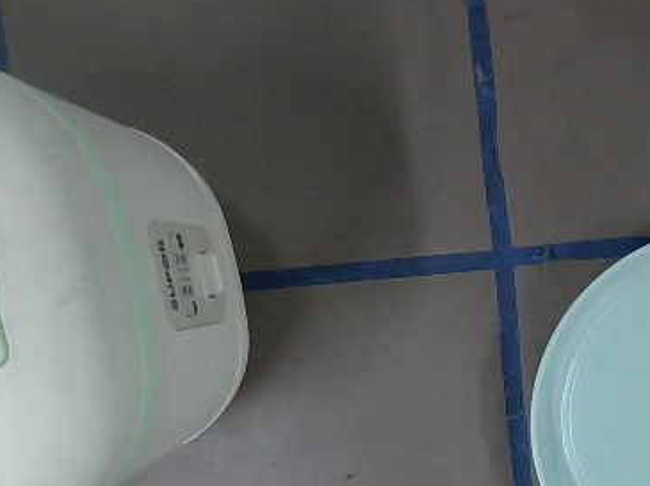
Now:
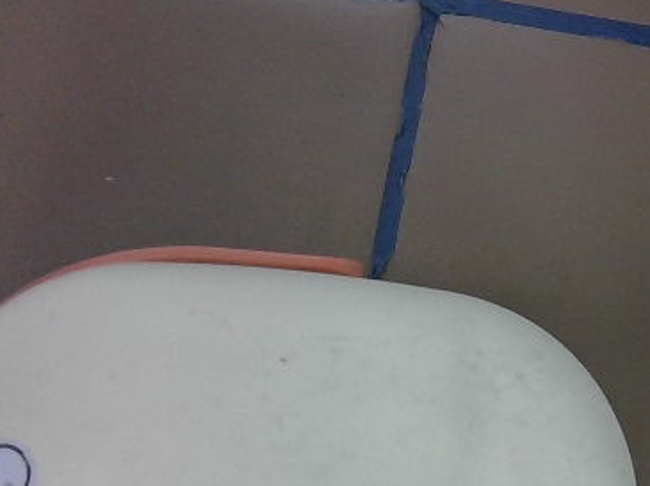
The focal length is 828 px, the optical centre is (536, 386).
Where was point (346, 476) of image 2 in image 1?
out of view
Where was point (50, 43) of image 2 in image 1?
out of view
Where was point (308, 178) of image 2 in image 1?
out of view
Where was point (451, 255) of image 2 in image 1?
[61, 54]
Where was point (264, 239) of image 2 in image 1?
out of view
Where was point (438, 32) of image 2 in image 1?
out of view
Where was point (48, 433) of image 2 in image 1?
out of view
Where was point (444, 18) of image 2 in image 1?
out of view
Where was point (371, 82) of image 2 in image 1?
out of view
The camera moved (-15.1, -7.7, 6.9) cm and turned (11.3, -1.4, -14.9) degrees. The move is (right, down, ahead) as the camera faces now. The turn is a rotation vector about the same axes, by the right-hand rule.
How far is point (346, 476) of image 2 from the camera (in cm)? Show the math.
Match in image 1: out of view, so can't triangulate
Depth ≈ 19.3 cm
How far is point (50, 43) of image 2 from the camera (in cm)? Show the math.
Match in image 1: out of view, so can't triangulate
Depth ≈ 39.3 cm
